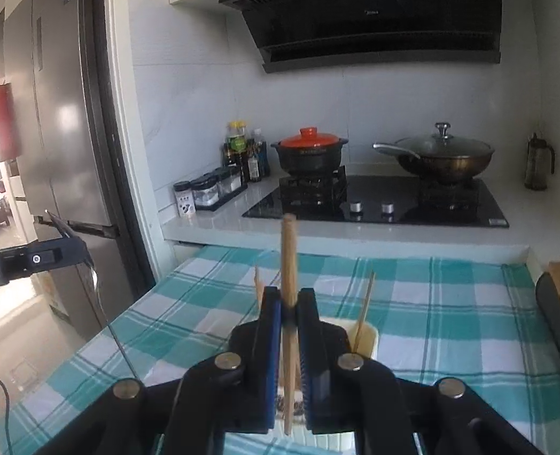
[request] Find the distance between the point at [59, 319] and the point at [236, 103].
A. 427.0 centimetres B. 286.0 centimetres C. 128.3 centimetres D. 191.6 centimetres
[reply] D. 191.6 centimetres
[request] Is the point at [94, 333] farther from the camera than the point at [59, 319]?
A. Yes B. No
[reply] B. No
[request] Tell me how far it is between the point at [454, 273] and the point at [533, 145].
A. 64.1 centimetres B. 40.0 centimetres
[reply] A. 64.1 centimetres
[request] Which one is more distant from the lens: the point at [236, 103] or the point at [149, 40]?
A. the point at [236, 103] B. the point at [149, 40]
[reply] A. the point at [236, 103]
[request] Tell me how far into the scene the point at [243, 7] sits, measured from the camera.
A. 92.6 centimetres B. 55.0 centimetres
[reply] A. 92.6 centimetres
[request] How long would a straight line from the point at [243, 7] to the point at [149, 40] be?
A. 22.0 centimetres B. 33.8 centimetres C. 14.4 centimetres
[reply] B. 33.8 centimetres
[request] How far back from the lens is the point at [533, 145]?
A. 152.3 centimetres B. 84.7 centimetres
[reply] B. 84.7 centimetres
